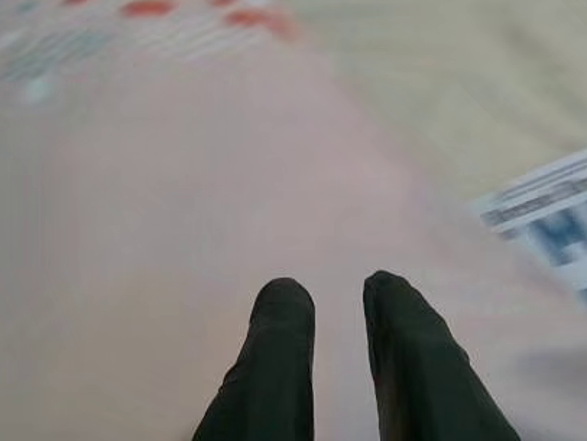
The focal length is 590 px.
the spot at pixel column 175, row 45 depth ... 0.302 m.
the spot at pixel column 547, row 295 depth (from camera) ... 0.204 m.
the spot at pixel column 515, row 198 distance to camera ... 0.392 m.
